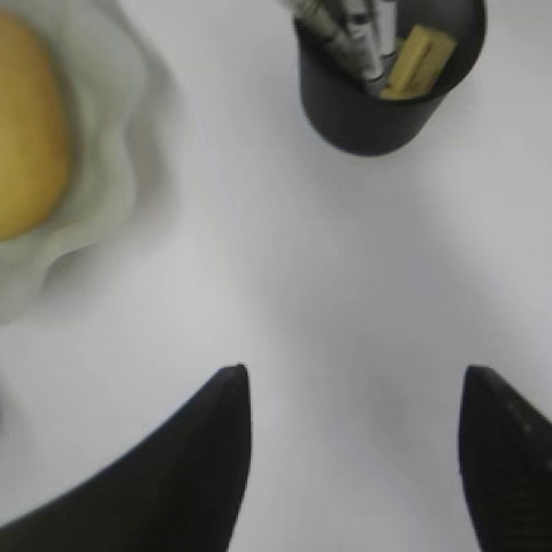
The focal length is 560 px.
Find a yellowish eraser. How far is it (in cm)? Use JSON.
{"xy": [419, 60], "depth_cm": 27.3}
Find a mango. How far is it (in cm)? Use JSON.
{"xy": [8, 128], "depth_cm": 27.3}
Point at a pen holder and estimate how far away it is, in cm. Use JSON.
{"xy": [365, 109], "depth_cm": 25.4}
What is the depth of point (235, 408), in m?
0.10
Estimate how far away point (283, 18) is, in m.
0.33
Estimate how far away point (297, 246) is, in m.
0.33
